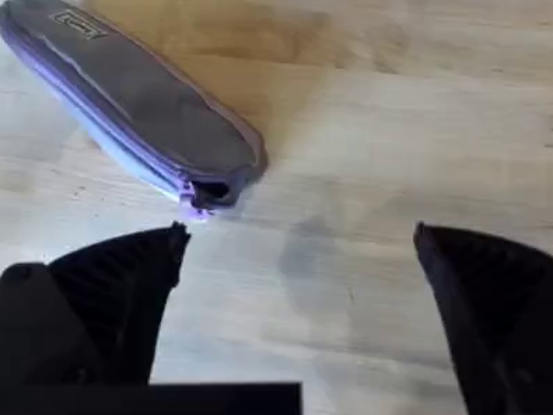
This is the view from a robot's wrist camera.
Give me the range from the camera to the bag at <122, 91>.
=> 35.1 cm
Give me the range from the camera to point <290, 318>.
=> 41.6 cm
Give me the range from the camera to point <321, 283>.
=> 41.3 cm
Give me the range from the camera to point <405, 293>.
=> 40.1 cm
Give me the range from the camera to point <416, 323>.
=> 39.8 cm
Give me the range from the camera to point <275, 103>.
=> 42.6 cm
